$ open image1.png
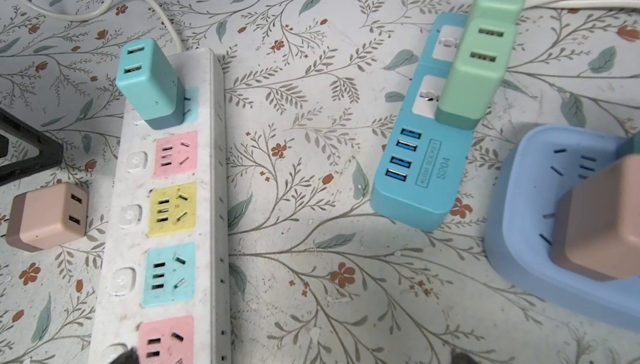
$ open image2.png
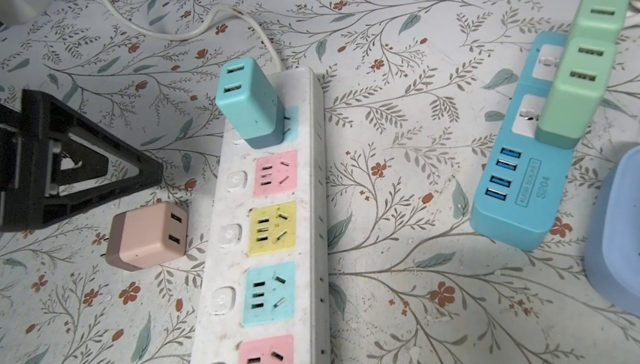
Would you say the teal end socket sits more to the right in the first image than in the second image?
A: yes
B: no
B
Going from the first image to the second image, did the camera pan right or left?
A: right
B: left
B
